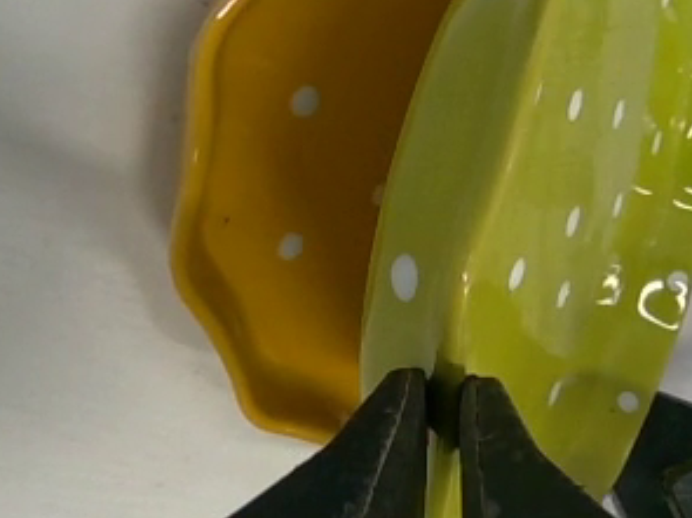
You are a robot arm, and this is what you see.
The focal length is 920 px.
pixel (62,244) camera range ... 20.9 centimetres
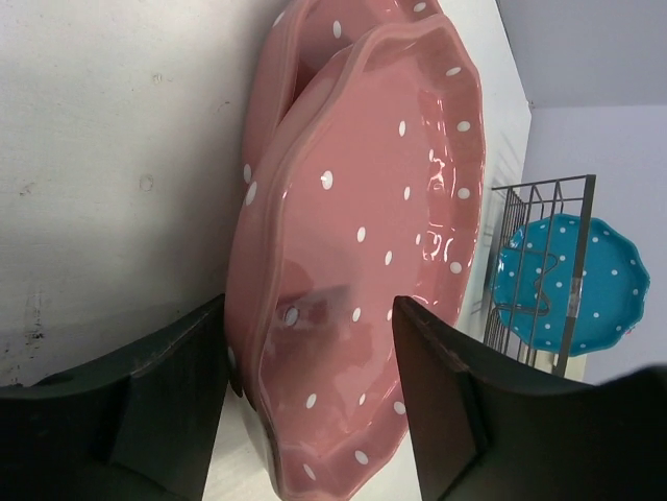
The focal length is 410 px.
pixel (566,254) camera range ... 53.3 centimetres
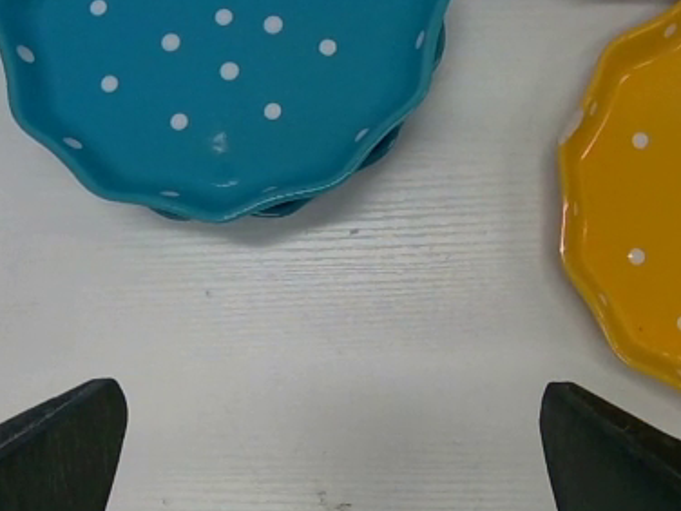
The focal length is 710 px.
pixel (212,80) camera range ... 31.5 centimetres
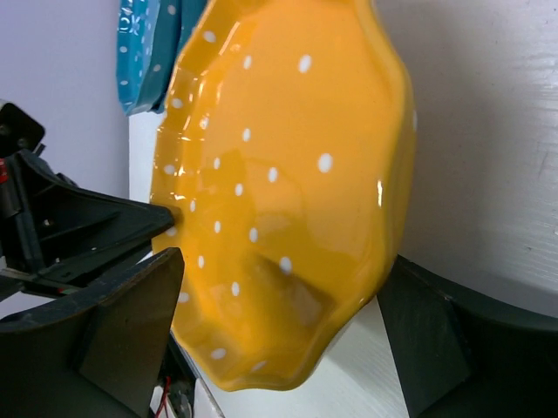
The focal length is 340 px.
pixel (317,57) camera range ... 16.1 centimetres
